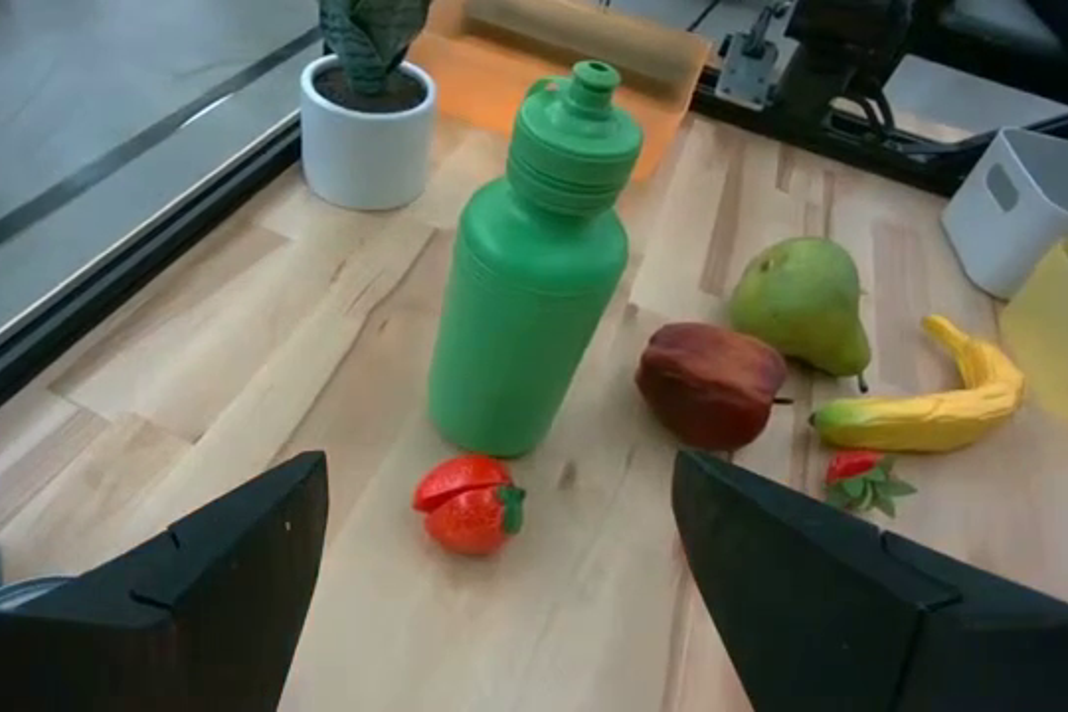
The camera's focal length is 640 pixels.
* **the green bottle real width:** 7.0 centimetres
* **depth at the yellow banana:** 37.5 centimetres
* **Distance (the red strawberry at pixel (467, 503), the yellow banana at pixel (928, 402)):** 29.3 centimetres
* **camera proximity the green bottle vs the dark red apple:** the green bottle
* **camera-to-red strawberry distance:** 28.5 centimetres
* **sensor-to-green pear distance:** 38.9 centimetres
